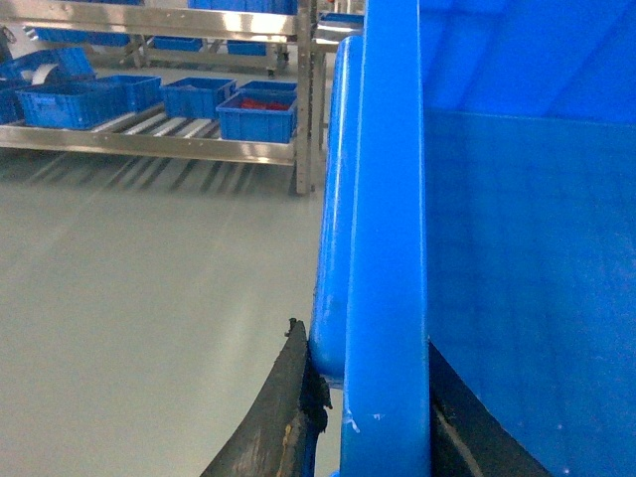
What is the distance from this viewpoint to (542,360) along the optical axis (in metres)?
0.229

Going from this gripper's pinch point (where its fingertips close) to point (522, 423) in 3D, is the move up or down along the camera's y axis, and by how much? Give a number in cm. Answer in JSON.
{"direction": "down", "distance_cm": 7.3}

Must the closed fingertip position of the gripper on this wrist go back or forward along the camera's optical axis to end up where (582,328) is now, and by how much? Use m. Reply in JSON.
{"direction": "forward", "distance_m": 0.137}

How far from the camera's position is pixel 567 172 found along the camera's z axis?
279 mm

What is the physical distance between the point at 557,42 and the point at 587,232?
121 millimetres

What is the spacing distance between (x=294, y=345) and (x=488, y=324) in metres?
0.179

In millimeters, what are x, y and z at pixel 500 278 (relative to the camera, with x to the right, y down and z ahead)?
(107, 20, 248)

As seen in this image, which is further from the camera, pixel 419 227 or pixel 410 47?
pixel 410 47

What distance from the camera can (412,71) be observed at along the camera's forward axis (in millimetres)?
97

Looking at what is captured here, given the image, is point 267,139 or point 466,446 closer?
point 466,446

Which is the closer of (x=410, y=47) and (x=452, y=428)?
(x=452, y=428)

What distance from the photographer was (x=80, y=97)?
1.735 meters

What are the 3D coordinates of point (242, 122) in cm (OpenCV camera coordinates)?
(-35.8, -52.7, 168.5)

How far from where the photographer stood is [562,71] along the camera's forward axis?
0.253 meters

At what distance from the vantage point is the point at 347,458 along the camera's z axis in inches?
2.49

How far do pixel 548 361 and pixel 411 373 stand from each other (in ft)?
0.652

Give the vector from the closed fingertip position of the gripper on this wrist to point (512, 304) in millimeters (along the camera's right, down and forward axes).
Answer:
(102, 12, 140)

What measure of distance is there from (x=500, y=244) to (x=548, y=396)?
0.093 metres

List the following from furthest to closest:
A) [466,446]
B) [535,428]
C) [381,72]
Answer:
[535,428]
[381,72]
[466,446]

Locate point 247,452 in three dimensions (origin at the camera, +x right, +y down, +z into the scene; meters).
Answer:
(-0.013, 0.033, 0.065)

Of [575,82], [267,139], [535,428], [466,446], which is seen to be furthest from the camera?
[267,139]

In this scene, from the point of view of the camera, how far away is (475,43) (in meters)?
0.235

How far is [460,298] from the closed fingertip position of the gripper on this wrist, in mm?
158

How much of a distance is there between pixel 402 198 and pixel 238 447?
5.6cm

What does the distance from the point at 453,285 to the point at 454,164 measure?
88 millimetres

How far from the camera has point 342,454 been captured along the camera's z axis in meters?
0.064

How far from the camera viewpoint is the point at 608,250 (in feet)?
0.848
